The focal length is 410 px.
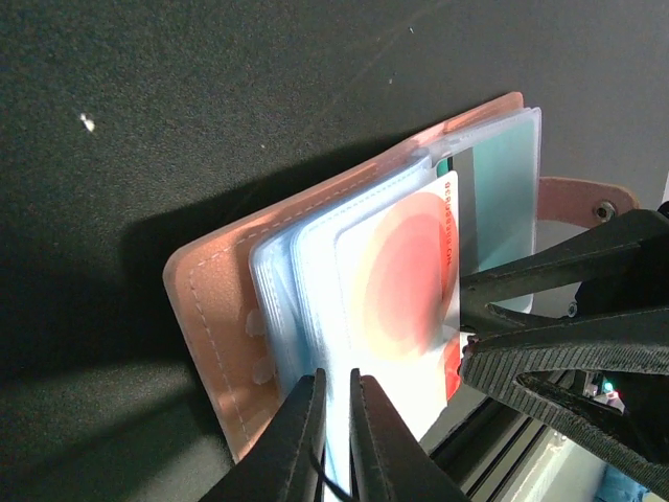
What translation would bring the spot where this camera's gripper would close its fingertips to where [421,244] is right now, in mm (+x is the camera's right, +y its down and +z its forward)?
(23, -36, 19)

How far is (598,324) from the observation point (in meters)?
0.111

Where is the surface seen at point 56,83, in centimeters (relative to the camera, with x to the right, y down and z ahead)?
(-4.1, -2.5, 6.0)

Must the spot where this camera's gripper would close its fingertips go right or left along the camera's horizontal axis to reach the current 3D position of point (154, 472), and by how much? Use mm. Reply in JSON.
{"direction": "left", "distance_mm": 38}

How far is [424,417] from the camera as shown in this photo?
136 millimetres

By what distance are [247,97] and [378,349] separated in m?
0.069

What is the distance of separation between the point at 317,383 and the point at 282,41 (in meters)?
0.072

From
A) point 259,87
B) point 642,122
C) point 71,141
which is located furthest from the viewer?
point 642,122

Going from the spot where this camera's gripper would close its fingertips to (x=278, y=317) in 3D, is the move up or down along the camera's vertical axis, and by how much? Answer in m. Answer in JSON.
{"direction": "up", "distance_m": 0.020}

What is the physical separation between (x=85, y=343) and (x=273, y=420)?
35 millimetres

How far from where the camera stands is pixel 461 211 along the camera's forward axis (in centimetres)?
13.5

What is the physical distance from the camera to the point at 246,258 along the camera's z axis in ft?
0.271

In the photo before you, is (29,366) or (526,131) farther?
(526,131)

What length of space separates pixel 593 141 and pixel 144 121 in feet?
0.925

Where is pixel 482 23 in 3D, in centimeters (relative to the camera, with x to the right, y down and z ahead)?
(5.1, -7.9, 14.0)

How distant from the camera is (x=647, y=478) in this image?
0.121 m

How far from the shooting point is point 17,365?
63 mm

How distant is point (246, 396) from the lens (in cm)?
9.1

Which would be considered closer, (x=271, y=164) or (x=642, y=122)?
(x=271, y=164)

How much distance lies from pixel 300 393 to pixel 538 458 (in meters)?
0.311

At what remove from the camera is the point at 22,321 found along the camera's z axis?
6.3 cm

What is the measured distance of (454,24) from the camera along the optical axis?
0.128 metres

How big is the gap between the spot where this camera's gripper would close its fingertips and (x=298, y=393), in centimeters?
1.9

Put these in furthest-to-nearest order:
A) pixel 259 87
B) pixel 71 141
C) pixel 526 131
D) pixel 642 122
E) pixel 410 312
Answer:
pixel 642 122 > pixel 526 131 > pixel 410 312 > pixel 259 87 > pixel 71 141

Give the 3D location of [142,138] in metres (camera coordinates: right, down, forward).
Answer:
(-0.033, -0.020, 0.070)

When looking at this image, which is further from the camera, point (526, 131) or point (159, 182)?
point (526, 131)

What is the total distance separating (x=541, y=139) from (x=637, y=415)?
0.420 feet
